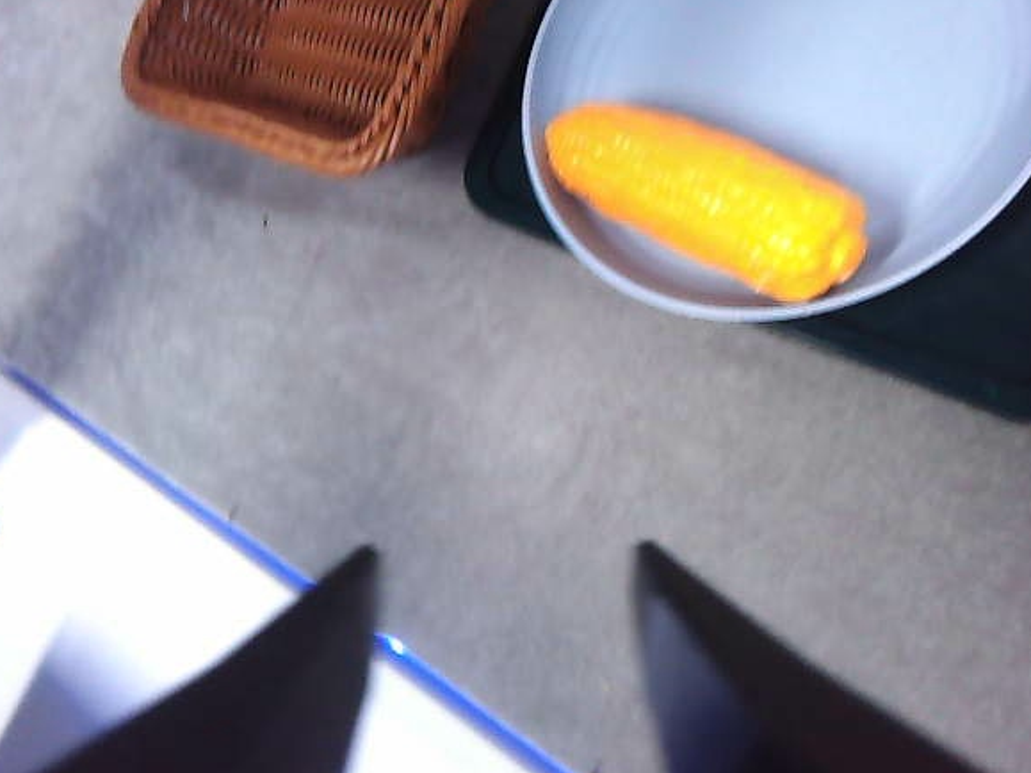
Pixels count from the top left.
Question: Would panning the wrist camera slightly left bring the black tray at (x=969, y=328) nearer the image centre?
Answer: No

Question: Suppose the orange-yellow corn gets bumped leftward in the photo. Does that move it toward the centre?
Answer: Yes

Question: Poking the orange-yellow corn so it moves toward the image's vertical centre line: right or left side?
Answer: Right

